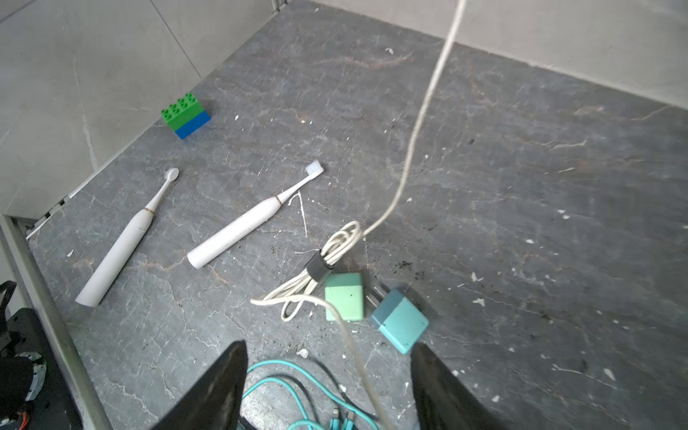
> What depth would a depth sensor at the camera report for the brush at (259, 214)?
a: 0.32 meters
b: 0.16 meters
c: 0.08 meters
a: 0.32 meters
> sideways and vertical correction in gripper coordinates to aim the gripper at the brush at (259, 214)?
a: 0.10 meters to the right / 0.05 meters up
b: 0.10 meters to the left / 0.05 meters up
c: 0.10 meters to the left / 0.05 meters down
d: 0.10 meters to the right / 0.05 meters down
c: 0.10 meters to the left / 0.05 meters down
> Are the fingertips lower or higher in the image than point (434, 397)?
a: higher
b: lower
a: higher
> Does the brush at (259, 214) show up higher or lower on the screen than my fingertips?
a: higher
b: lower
a: higher
